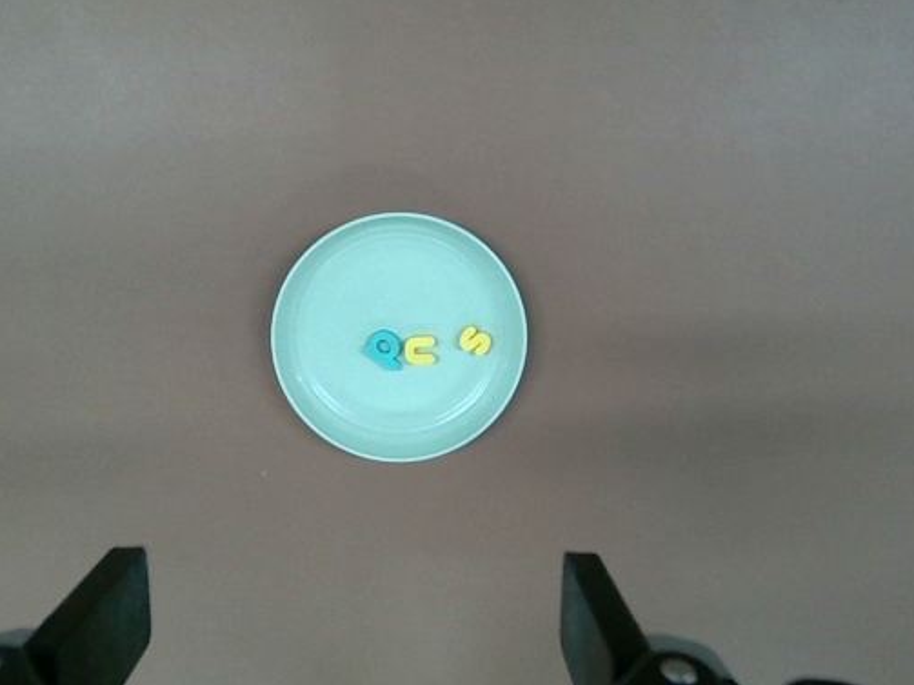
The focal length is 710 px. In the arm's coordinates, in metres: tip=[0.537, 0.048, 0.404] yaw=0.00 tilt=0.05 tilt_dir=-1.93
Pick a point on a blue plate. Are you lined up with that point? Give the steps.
Blue plate: pixel (397, 327)
Spot straight below the gripper: (398, 305)
Gap right in the picture ~ -0.001 m
Gap up in the picture ~ -0.018 m
Picture right, in the arm's axes = (cos(yaw), sin(yaw)) = (cos(0.00), sin(0.00)) = (1.000, 0.000)
Picture up, in the arm's axes = (-sin(yaw), cos(yaw)) = (0.000, 1.000)
Move = gap right * picture right + gap up * picture up = -0.001 * (1.000, 0.000) + (-0.018) * (0.000, 1.000) = (-0.001, -0.018) m
Goal = tip + move = (0.537, 0.048) + (-0.001, -0.018) = (0.536, 0.030) m
Distance to move = sqrt((-0.001)**2 + (-0.018)**2) = 0.018 m
Lined up (within 0.02 m)? 0.018 < 0.02, so yes
